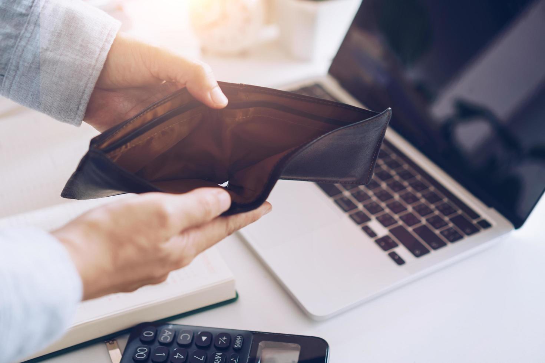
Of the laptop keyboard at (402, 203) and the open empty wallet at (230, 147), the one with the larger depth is the laptop keyboard.
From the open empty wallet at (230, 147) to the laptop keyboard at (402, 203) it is 0.152 m.
